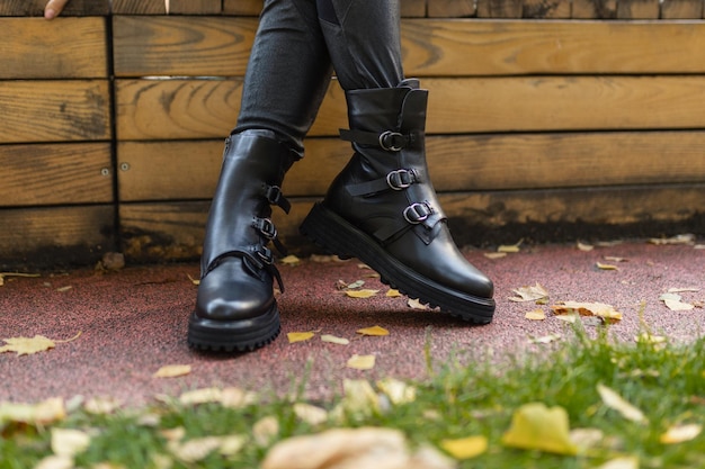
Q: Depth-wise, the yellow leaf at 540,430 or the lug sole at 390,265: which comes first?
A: yellow leaf
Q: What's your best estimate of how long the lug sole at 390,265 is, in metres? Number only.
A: 0.26
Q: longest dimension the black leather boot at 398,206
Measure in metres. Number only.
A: 0.29
